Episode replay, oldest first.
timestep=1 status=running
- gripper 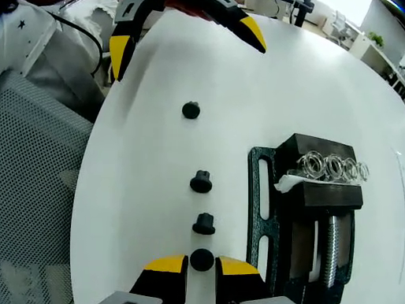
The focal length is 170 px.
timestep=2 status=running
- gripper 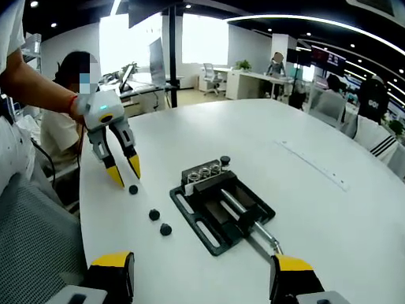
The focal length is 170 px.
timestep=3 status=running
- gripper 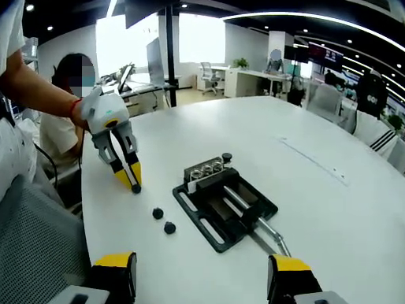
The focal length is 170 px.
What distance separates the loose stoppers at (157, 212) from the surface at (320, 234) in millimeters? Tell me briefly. Around 296mm.
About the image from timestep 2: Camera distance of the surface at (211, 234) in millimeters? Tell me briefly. The surface at (211, 234) sits about 235mm away.
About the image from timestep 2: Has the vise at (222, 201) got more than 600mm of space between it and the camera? no
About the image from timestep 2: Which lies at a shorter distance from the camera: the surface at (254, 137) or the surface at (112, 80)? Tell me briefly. The surface at (254, 137) is nearer.
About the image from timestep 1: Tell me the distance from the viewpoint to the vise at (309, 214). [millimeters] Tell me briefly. The camera is 105mm from the vise at (309, 214).
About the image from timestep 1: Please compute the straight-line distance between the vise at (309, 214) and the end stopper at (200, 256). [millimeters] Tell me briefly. About 93mm.
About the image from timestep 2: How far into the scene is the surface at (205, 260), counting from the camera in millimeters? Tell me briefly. I'd estimate 197mm.
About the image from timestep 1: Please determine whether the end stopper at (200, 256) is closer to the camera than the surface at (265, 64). yes
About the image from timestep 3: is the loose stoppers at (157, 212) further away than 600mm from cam no
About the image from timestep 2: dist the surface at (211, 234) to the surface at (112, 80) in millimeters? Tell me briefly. I get 3237mm.
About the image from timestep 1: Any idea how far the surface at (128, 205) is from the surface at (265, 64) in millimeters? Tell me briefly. Close to 278mm.
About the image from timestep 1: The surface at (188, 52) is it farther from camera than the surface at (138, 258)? yes
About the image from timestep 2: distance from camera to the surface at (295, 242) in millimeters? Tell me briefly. It's roughly 217mm from the lens.
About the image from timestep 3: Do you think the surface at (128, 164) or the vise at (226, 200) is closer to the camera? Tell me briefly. the vise at (226, 200)
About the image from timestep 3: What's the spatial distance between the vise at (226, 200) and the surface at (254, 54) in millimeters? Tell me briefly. That's roughly 6076mm.
